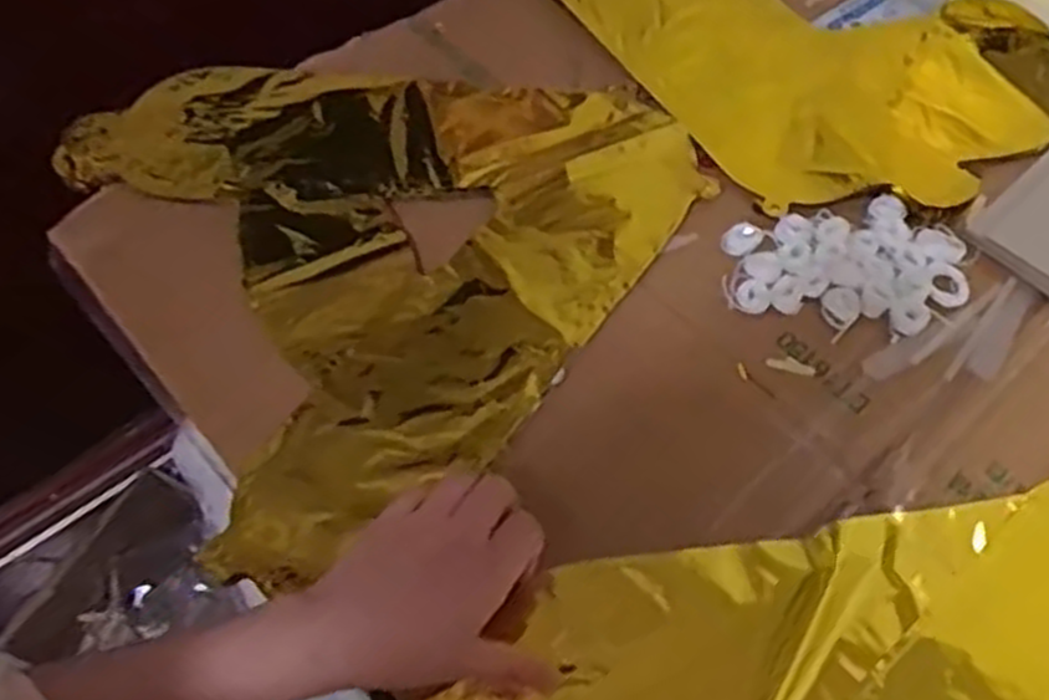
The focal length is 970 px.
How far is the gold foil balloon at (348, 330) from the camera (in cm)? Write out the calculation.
Endpoints: (64, 178), (713, 178)
Physical span ≈ 41.4 cm
Span in the image = 713 - 64 = 649 px
Depth = focal length × physical span / span in the image = 970 × 41.4 / 649 = 61.9 cm
